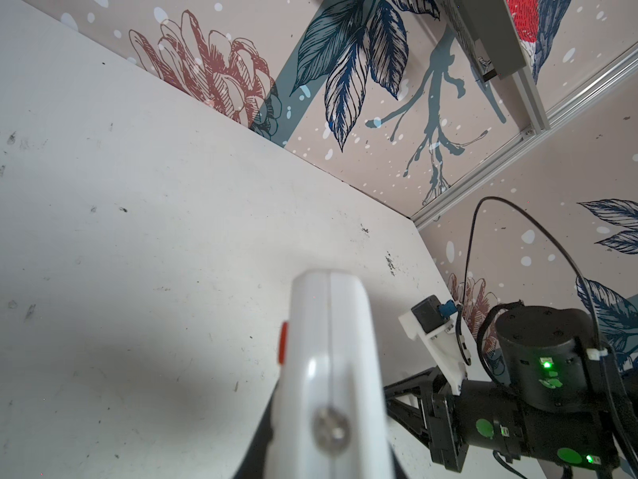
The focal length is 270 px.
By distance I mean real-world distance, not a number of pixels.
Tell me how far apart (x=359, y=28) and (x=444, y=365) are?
517 millimetres

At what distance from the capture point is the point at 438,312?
0.311 meters

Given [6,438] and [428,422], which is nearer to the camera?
[6,438]

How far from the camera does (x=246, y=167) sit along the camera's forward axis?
0.439 meters

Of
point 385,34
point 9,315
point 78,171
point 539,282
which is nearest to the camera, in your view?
point 9,315

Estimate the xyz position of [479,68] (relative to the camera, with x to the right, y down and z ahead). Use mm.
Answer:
(275, -275, 458)

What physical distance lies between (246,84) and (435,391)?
0.529 m

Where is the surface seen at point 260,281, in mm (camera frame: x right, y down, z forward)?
(-72, 48, 332)

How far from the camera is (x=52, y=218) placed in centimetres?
21.9

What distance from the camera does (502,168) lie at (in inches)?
31.22

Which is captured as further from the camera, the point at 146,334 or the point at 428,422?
the point at 428,422

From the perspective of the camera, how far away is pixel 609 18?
1.850ft

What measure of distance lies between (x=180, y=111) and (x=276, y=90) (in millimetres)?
192

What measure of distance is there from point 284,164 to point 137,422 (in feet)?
1.421

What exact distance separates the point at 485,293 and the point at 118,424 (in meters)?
0.836

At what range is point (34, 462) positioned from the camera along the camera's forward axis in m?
0.153

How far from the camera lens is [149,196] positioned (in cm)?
29.0

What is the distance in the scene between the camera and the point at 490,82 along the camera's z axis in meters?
0.621

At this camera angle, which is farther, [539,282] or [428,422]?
[539,282]

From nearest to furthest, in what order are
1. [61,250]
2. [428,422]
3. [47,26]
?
[61,250] < [428,422] < [47,26]

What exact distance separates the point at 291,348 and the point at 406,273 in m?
0.617

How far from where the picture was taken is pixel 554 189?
692 mm

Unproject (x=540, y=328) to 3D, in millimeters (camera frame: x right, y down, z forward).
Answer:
(185, 69, 227)
